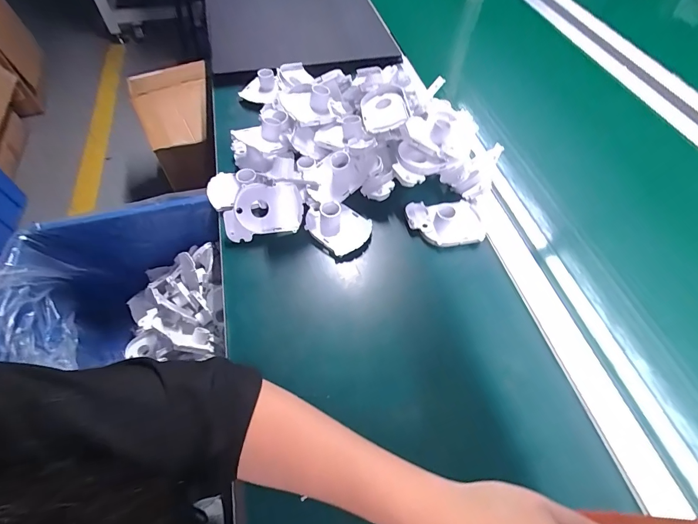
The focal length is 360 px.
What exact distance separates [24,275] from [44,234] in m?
0.084

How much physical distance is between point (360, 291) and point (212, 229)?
41.8 cm

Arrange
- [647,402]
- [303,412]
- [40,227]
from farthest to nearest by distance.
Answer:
[40,227], [647,402], [303,412]

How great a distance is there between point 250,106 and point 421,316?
469 mm

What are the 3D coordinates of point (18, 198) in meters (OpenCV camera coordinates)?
(-1.113, -0.215, 1.205)

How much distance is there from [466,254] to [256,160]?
1.057 ft

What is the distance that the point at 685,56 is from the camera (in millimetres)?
940

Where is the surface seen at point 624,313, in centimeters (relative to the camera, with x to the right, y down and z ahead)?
(33.6, 6.2, 43.6)

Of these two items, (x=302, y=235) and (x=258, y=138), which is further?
(x=258, y=138)

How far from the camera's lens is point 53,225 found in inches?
25.47

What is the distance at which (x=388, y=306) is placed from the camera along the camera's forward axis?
43.9 centimetres

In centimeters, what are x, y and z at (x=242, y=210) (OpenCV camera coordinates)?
(-13.8, -6.6, 46.1)

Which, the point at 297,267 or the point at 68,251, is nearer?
the point at 297,267

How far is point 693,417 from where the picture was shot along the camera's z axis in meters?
0.367

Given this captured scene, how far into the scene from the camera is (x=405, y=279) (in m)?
0.457

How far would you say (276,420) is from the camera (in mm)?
302

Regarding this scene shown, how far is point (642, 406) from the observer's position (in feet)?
1.242

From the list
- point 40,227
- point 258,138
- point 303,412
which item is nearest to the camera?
point 303,412

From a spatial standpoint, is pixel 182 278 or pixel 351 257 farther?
pixel 182 278

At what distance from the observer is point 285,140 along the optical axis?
53.2 cm

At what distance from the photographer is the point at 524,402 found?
0.380 meters

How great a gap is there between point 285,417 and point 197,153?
3.054 ft

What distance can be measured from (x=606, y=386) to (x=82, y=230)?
849 mm
